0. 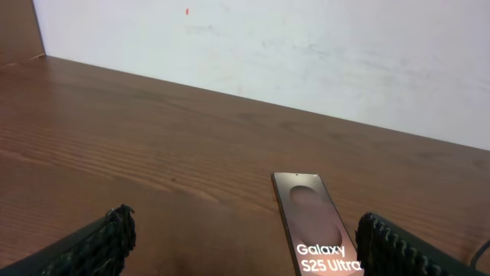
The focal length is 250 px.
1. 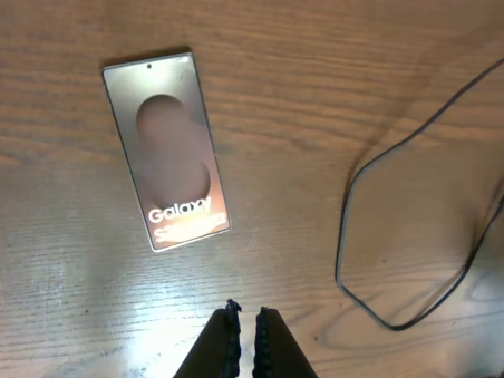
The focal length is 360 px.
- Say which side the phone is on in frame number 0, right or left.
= right
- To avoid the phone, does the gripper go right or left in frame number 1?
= right
